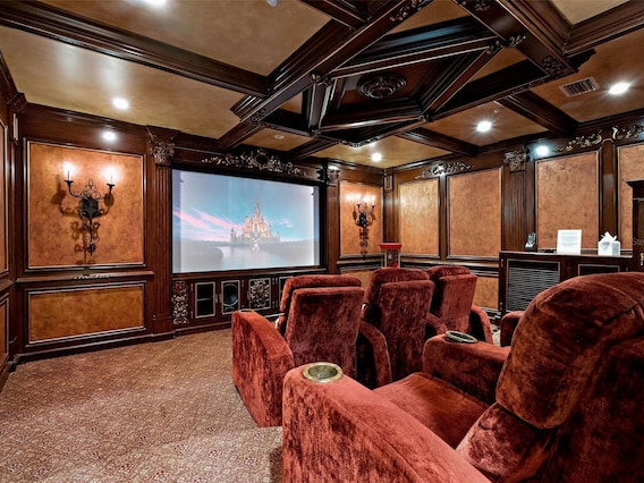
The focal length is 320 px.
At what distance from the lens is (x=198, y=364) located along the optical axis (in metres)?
3.17

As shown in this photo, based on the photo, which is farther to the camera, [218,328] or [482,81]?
[218,328]

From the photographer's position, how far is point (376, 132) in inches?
160

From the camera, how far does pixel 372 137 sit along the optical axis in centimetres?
415

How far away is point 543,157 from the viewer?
446cm

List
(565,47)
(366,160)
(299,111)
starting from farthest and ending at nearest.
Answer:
(366,160)
(299,111)
(565,47)

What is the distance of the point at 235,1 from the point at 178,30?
0.52 metres

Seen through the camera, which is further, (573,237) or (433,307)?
(573,237)

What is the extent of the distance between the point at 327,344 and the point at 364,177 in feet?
15.1

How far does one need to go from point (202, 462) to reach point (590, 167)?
511cm

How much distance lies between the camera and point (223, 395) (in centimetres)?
253

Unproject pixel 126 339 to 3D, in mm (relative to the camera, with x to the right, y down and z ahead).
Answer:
(-2351, 1176, 3700)

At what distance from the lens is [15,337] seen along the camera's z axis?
306cm

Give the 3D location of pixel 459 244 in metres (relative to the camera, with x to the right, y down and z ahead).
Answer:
(2.28, 0.05, 5.38)

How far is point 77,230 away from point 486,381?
413cm

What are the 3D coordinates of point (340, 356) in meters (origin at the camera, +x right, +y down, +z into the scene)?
(0.13, 0.82, 2.25)

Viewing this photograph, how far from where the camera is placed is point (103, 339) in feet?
11.7

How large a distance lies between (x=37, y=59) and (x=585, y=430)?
3.73 metres

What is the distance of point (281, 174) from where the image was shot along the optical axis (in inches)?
203

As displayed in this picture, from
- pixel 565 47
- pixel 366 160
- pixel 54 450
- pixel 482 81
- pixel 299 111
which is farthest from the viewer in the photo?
pixel 366 160

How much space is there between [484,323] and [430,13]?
2641 mm

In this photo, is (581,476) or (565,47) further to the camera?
(565,47)

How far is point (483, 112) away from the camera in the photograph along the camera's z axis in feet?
12.0
